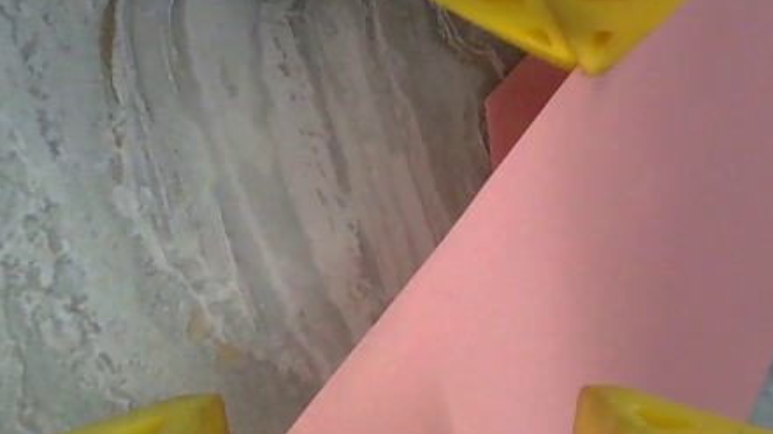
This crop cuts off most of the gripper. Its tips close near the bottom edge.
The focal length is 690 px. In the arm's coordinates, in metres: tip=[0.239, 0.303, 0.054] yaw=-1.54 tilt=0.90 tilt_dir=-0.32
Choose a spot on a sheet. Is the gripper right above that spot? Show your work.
Sheet: pixel (640, 252)
Where the gripper would land: (392, 424)
Offset right in the image ~ 0.055 m
Offset up in the image ~ 0.031 m
Image right, in the arm's axes = (cos(yaw), sin(yaw)) = (cos(-1.54), sin(-1.54)) = (0.031, -1.000)
Image up, in the arm's axes = (-sin(yaw), cos(yaw)) = (1.000, 0.031)
Move = offset right * image right + offset up * image up = 0.055 * (0.031, -1.000) + 0.031 * (1.000, 0.031) = (0.033, -0.054) m
Goal = tip + move = (0.239, 0.303) + (0.033, -0.054) = (0.272, 0.249) m
Length of the move = sqrt(0.033**2 + (-0.054)**2) = 0.063 m
Lined up (within 0.02 m)? 0.063 >= 0.02, so no
